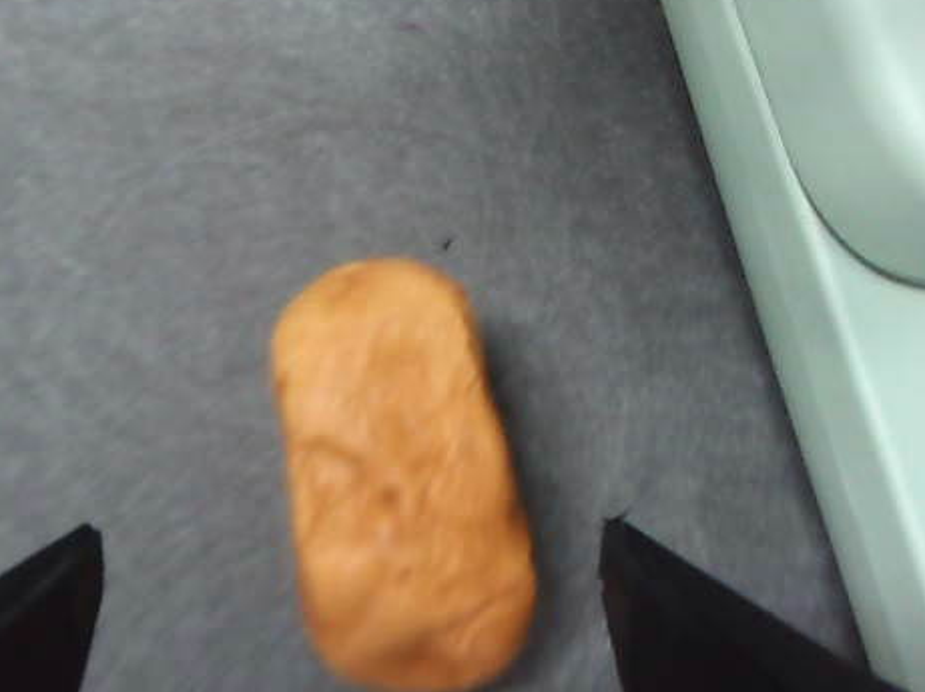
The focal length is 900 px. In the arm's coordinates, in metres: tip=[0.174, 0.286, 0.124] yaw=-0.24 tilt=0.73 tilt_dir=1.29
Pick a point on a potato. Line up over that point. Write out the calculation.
Potato: at (400, 470)
Going straight down, the gripper lands at: (342, 591)
Gap right in the image ≈ 0.012 m
Gap up in the image ≈ 0.023 m
Image right, in the arm's axes = (cos(yaw), sin(yaw)) = (cos(-0.24), sin(-0.24)) = (0.971, -0.238)
Image up, in the arm's axes = (-sin(yaw), cos(yaw)) = (0.238, 0.971)
Move = gap right · image right + gap up · image up = 0.012 · (0.971, -0.238) + 0.023 · (0.238, 0.971) = (0.017, 0.019) m
Goal = tip + move = (0.174, 0.286) + (0.017, 0.019) = (0.191, 0.305) m
Length of the move = √(0.017² + 0.019²) = 0.025 m
Lined up before the move (within 0.02 m)? 0.025 ≥ 0.02, so no
